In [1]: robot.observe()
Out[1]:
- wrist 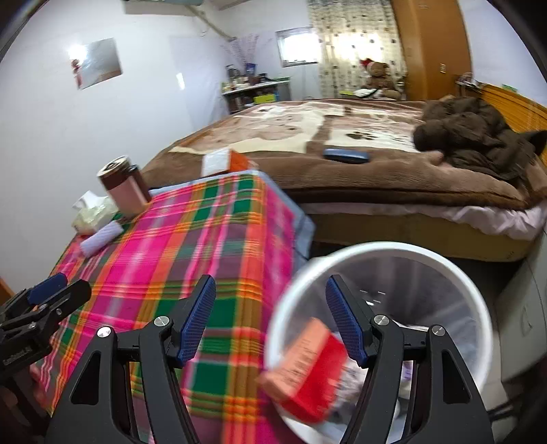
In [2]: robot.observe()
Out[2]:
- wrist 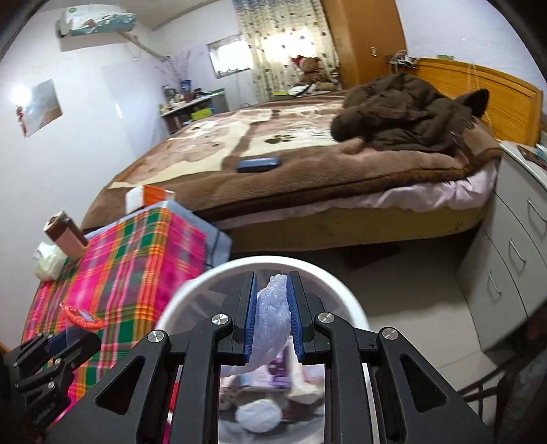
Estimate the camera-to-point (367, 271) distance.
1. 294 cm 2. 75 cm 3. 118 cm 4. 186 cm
2
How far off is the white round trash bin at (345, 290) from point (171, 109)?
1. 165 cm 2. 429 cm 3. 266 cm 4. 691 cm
3
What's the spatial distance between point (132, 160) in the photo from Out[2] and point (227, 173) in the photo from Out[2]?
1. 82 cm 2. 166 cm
2
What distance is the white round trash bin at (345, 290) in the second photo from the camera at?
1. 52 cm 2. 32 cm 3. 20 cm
3
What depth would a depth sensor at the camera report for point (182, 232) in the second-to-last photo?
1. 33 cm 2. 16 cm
1
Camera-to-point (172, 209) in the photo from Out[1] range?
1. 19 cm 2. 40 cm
2
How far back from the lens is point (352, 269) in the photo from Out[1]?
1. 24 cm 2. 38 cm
1
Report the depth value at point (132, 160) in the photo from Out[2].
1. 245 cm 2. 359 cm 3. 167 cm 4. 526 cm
3
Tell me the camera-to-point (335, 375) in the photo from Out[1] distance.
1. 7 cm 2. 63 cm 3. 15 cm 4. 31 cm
3
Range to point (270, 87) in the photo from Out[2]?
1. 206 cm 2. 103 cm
1
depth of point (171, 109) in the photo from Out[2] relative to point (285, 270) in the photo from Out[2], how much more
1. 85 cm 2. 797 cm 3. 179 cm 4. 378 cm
3
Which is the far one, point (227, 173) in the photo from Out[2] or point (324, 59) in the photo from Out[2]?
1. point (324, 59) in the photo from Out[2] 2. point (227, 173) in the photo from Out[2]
1
